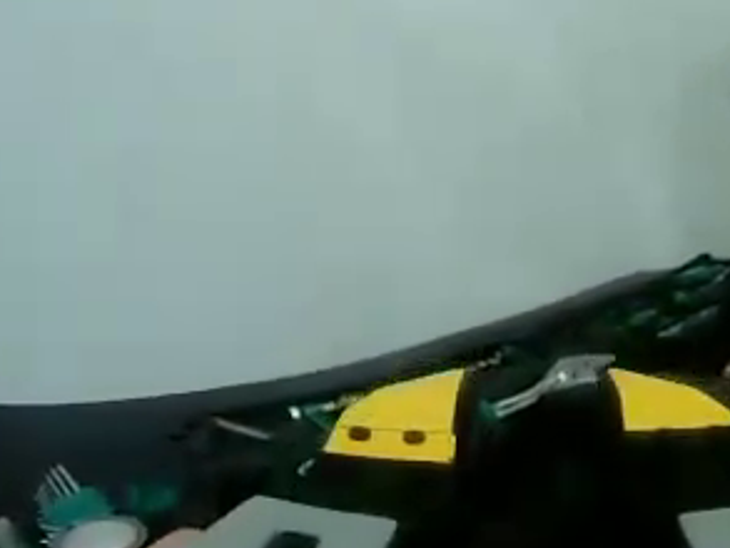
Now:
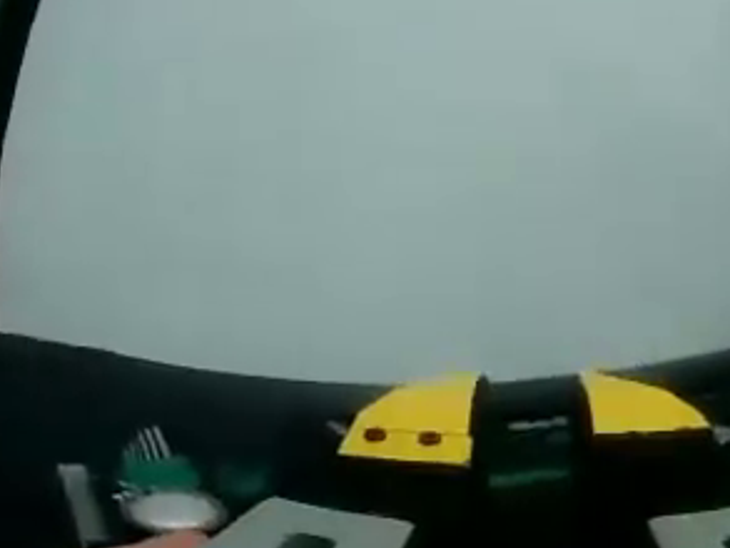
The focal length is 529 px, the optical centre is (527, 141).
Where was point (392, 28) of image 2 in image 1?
[212, 19]
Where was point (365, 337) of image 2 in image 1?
[231, 336]
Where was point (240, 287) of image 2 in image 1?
[104, 308]
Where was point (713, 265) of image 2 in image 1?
[554, 212]
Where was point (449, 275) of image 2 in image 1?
[299, 259]
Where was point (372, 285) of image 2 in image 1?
[227, 282]
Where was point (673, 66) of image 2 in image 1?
[490, 26]
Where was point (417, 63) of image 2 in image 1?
[239, 51]
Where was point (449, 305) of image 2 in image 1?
[305, 289]
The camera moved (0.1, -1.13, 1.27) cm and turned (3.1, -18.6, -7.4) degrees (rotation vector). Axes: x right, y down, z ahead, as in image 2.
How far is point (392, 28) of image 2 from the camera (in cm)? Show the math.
Same point in image 1: (212, 19)
Lens distortion: too large to triangulate
Depth by eye ≈ 67.2 cm
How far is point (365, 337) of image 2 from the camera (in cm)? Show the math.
Same point in image 1: (231, 336)
Lens distortion: too large to triangulate
Depth by eye ≈ 57.8 cm
